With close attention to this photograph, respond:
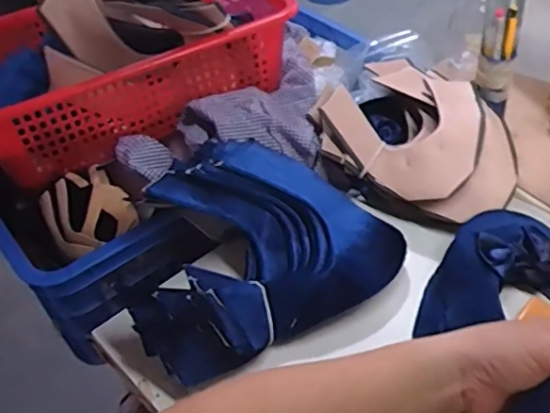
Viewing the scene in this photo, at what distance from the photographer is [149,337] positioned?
0.548 m

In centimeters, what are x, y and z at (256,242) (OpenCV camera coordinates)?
(-2.0, 3.9, 62.7)

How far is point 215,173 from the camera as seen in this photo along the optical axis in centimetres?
61.5

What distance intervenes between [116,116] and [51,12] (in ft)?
0.419

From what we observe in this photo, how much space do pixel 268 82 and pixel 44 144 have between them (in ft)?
0.918

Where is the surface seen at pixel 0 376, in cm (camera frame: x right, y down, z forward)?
(-59.8, 37.1, 130.2)

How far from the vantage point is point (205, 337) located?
1.818 ft

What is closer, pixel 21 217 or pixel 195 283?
pixel 195 283

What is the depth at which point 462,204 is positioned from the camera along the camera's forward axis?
2.160ft

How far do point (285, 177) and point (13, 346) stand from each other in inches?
38.01

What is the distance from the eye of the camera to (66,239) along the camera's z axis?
0.611 meters

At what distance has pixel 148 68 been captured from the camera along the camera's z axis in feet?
2.097

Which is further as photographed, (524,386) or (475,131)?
(475,131)

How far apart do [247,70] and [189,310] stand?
31.4 cm

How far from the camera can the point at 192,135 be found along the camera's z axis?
0.688m

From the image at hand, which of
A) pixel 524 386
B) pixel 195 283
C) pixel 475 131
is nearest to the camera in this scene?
pixel 524 386

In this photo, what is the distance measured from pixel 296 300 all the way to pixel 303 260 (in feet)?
0.177

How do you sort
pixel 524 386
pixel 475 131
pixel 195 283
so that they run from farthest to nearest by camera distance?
pixel 475 131 → pixel 195 283 → pixel 524 386

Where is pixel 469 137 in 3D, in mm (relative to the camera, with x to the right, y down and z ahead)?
(225, -80, 667)

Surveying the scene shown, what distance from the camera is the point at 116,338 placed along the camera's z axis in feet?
1.966

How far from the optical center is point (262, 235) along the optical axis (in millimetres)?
632

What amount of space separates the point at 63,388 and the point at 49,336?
0.130m

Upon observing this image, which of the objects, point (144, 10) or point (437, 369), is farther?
point (144, 10)
